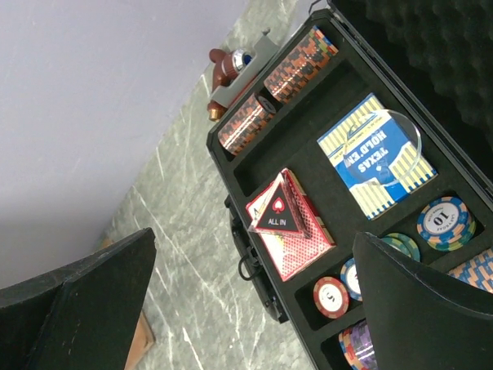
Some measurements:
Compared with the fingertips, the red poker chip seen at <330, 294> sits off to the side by 7 cm right.
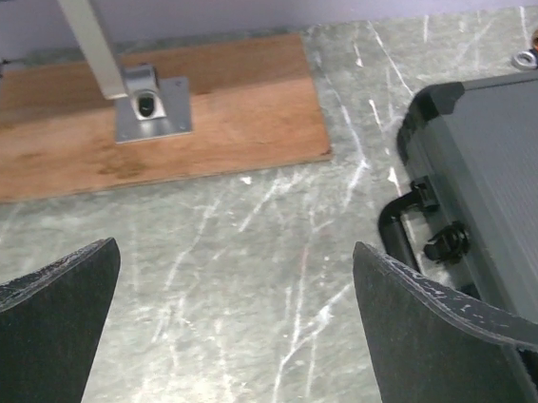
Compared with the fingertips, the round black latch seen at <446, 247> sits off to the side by 20 cm right.
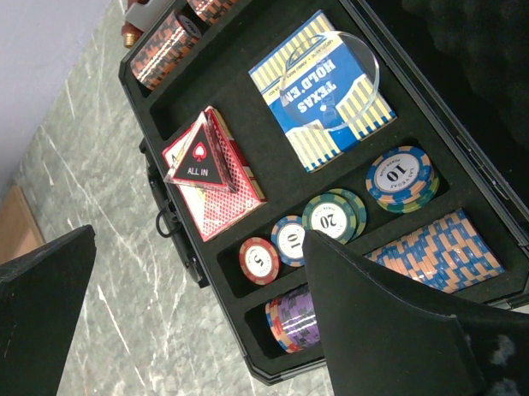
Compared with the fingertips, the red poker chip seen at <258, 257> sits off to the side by 4 cm right.
